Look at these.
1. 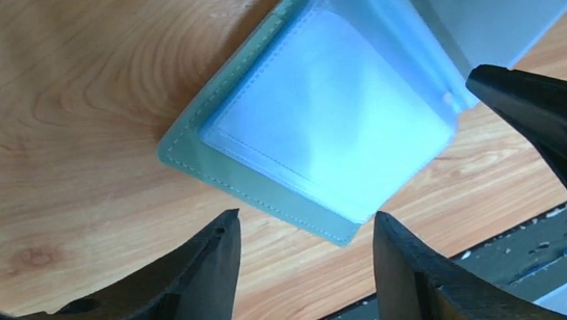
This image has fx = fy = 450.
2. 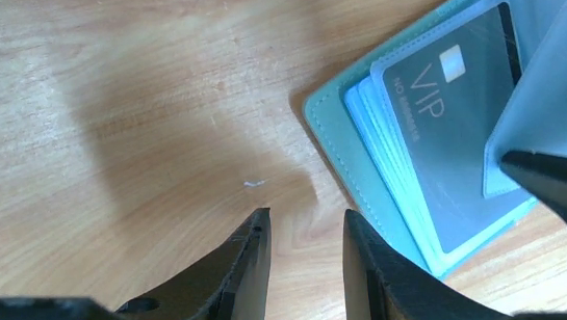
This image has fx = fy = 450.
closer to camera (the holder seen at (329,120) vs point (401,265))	point (401,265)
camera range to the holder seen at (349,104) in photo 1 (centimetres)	15.6
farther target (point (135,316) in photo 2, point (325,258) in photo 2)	point (325,258) in photo 2
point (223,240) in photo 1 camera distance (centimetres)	11.3
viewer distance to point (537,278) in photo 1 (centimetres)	34.5
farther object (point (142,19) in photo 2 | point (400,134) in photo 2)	point (400,134) in photo 2
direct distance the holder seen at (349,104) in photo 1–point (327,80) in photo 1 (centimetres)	1.4
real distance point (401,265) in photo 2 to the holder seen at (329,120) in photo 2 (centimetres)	6.9
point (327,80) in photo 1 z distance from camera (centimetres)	14.7
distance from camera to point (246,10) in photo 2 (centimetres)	13.8
